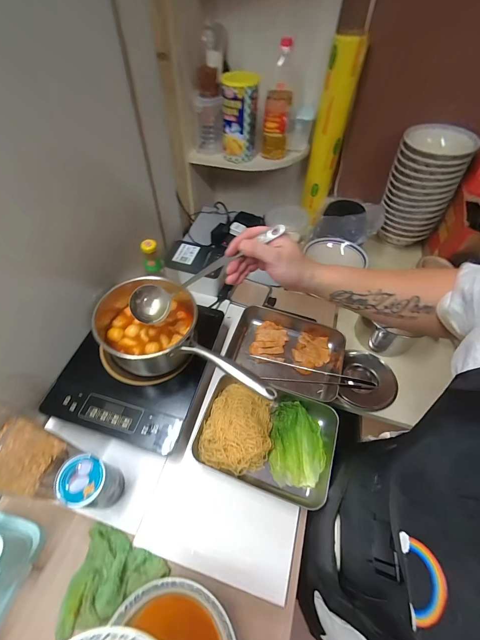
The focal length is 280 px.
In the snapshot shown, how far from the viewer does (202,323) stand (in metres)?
0.680

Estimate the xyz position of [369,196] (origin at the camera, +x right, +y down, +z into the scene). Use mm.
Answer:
(505, -469, 1186)

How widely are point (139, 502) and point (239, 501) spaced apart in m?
0.187

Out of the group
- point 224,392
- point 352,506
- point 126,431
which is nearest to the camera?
point 352,506

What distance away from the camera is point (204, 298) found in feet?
2.679

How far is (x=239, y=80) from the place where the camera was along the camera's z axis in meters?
0.804

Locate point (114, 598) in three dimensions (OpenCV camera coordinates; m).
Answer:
(-0.189, 0.417, 0.371)

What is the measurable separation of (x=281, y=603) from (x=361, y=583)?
0.183 m

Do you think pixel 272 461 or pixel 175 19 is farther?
pixel 175 19

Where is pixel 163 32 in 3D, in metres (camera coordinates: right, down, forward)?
(-0.191, -0.691, 0.744)

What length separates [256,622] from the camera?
0.395 meters

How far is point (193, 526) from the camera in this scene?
18.67 inches

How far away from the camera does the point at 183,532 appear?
1.526 ft

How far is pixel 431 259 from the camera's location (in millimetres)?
786

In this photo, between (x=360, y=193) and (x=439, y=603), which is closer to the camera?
(x=439, y=603)

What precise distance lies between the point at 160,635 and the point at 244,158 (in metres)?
1.090

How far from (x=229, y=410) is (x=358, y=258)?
2.001ft

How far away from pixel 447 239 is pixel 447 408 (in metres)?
0.784

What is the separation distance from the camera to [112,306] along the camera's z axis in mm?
596

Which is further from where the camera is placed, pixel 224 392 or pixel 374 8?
pixel 374 8

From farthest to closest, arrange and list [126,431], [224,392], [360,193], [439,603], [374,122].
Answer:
1. [360,193]
2. [374,122]
3. [224,392]
4. [126,431]
5. [439,603]

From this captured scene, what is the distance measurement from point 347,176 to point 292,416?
2.935 ft

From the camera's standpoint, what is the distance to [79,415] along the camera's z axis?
1.661 feet
